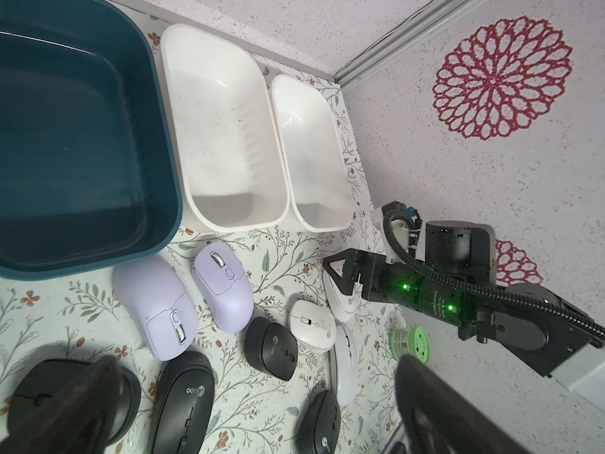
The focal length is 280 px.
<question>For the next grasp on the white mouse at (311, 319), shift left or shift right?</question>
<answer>right</answer>
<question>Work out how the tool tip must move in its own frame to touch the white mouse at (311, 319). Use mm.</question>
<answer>right 75 millimetres, down 248 millimetres, forward 252 millimetres</answer>
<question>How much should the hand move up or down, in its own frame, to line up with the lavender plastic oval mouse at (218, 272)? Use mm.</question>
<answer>down 129 millimetres</answer>
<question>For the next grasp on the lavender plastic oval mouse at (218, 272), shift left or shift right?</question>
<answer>left</answer>
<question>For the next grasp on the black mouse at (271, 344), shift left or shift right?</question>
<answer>right</answer>
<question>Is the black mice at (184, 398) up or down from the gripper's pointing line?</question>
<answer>down</answer>
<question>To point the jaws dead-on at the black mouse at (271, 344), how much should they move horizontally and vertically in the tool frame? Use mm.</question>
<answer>right 12 millimetres, down 221 millimetres</answer>
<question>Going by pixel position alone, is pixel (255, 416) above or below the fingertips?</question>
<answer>below</answer>
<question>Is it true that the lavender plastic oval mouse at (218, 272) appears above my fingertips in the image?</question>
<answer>yes</answer>
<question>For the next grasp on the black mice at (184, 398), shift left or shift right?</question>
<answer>left</answer>
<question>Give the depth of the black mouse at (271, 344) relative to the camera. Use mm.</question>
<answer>364 millimetres</answer>
